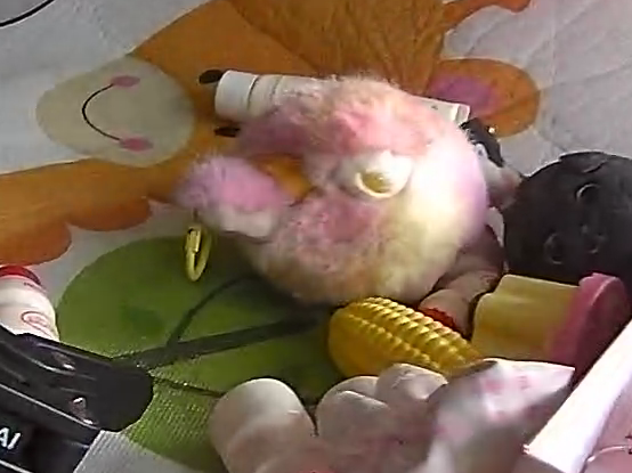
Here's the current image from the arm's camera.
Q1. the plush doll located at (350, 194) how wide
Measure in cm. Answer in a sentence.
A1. For the plush doll located at (350, 194), the width is 8.0 cm.

